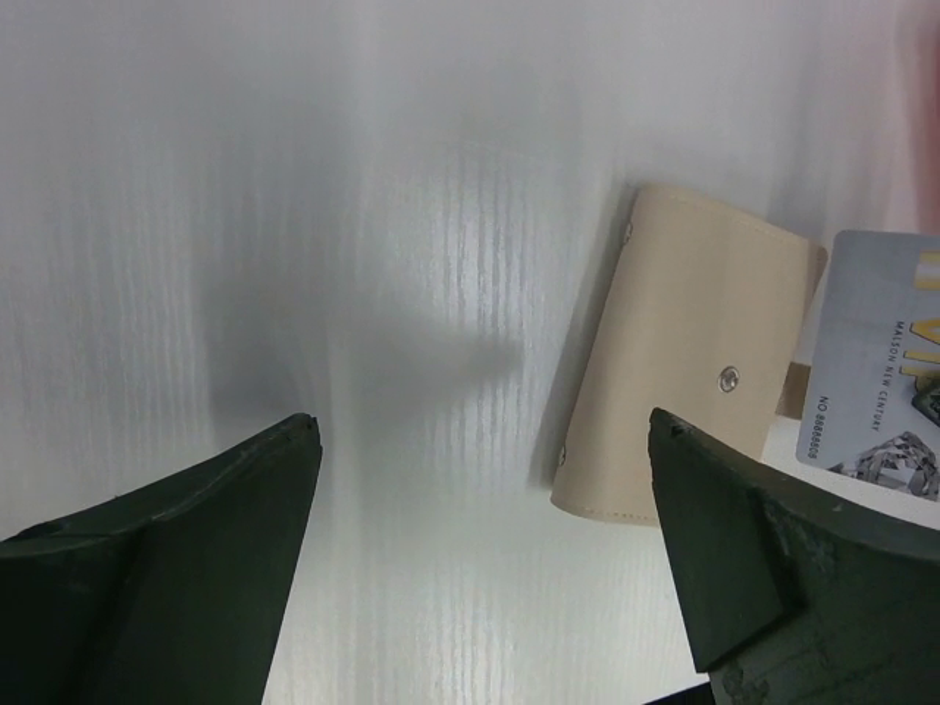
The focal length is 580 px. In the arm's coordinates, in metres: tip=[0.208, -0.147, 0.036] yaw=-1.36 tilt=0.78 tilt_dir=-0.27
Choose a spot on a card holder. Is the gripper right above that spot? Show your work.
Card holder: pixel (713, 287)
Spot straight below the gripper: (448, 403)
Gap right in the picture ≈ 0.082 m
Gap up in the picture ≈ 0.033 m
Picture right, in the arm's axes = (cos(yaw), sin(yaw)) = (cos(-1.36), sin(-1.36)) = (0.209, -0.978)
Picture up, in the arm's axes = (-sin(yaw), cos(yaw)) = (0.978, 0.209)
Move = gap right * picture right + gap up * picture up = 0.082 * (0.209, -0.978) + 0.033 * (0.978, 0.209) = (0.049, -0.073) m
New position = tip + move = (0.208, -0.147) + (0.049, -0.073) = (0.257, -0.220) m
Length of the move = sqrt(0.049^2 + (-0.073)^2) = 0.088 m
Lined up (within 0.02 m)? 0.088 >= 0.02, so no
